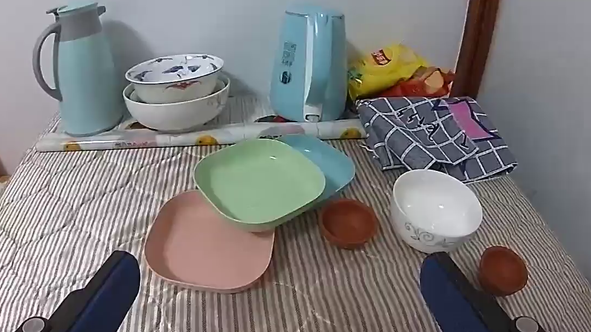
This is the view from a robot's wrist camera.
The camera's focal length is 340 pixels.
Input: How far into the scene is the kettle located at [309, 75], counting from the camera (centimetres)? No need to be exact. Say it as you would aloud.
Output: Fifty-four centimetres.
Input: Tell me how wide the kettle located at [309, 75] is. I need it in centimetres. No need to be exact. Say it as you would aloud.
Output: Thirteen centimetres.
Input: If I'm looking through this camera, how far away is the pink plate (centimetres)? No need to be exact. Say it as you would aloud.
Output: Thirty-seven centimetres.
